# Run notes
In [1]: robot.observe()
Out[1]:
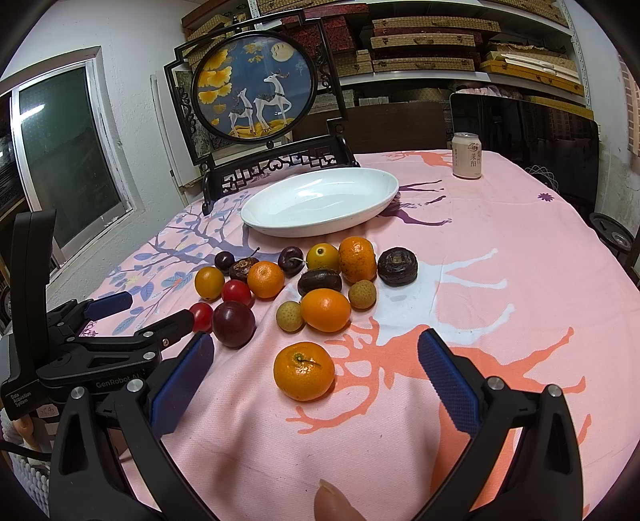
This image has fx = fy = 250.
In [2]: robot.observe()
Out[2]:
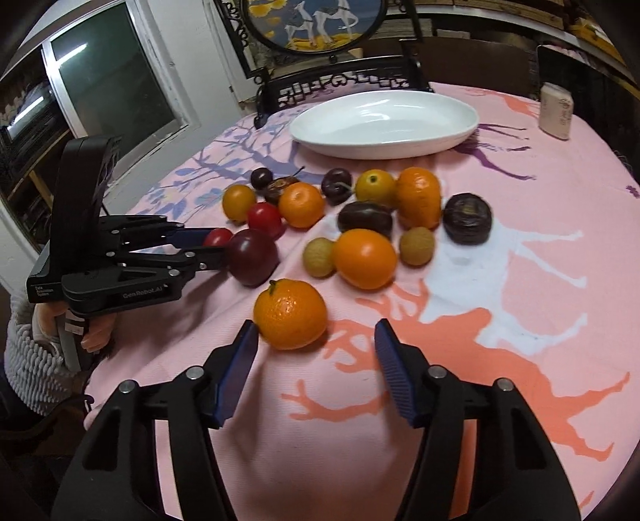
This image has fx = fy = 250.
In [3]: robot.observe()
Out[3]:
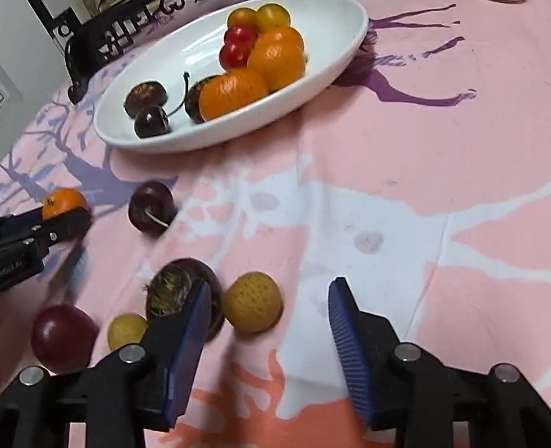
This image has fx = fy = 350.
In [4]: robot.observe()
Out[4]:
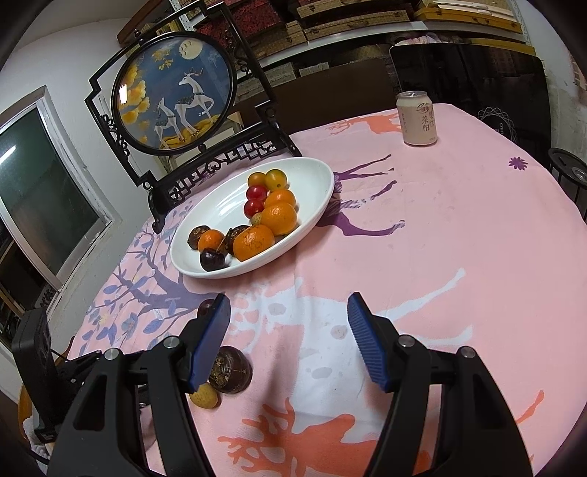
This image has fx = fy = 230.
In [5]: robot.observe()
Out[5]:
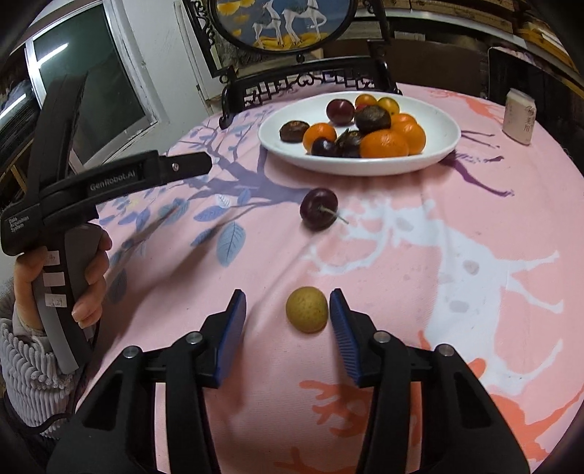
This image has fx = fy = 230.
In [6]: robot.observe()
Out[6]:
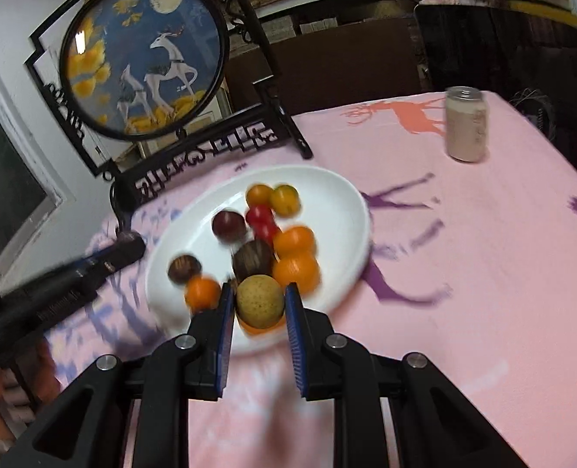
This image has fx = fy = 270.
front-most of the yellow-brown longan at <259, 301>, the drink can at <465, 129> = the yellow-brown longan
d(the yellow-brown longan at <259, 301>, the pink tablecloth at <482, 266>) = 20.8 cm
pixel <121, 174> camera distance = 43.6 cm
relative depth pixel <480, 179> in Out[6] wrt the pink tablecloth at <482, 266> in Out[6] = 6.6 cm
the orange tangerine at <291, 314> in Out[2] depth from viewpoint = 11.6 cm
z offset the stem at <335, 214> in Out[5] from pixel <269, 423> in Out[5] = 7.4 cm
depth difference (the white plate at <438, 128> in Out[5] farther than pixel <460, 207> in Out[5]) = 6.5 cm
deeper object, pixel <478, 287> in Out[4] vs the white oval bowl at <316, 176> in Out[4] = the white oval bowl at <316, 176> in Out[4]
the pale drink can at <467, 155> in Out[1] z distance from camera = 38.2 cm
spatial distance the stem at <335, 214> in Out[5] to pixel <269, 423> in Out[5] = 14.8 cm
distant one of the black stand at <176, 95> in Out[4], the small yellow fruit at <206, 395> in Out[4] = the black stand
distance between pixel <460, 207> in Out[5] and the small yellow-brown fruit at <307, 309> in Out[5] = 16.1 cm
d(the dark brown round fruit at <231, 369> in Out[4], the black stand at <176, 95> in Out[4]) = 52.3 cm
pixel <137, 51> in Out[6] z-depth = 30.4 cm
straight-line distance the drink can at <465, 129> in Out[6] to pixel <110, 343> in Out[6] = 52.3 cm
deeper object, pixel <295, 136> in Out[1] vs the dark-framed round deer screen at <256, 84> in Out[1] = pixel <295, 136> in Out[1]
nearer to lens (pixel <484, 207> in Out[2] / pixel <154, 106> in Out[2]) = pixel <484, 207> in Out[2]
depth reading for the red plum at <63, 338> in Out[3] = 14.6 cm
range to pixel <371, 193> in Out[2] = 17.7 cm
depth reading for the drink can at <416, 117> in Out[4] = 28.0 cm
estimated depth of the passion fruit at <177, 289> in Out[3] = 14.7 cm
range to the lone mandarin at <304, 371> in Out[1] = 13.9 cm
